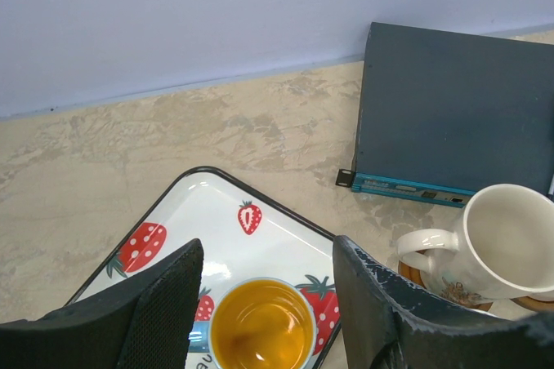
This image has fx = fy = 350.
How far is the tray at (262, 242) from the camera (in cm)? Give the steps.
True size ≈ 16.9 cm
Edge pixels: (202, 319), (244, 183)
Size in pixels = sqrt((244 - 202)^2 + (319 - 183)^2) = 142 px
Distance = focal length * true size / size in pixels = 350 * 16.9 / 142 = 41.7 cm
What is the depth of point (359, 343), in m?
0.09
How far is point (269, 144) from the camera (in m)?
0.50
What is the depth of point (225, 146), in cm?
50.0
